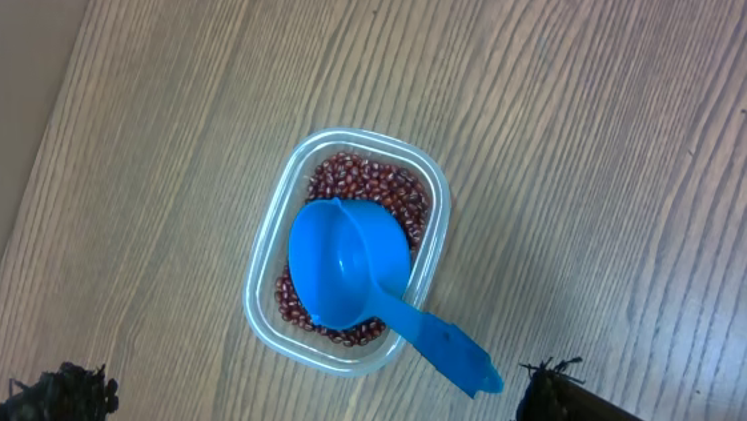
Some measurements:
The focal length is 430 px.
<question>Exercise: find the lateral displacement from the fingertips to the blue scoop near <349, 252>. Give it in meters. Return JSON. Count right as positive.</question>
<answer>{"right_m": 0.022}</answer>
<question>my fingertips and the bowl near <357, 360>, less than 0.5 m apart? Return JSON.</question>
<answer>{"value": true}</answer>
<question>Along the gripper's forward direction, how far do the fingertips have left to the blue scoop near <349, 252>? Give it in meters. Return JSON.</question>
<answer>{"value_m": 0.203}</answer>
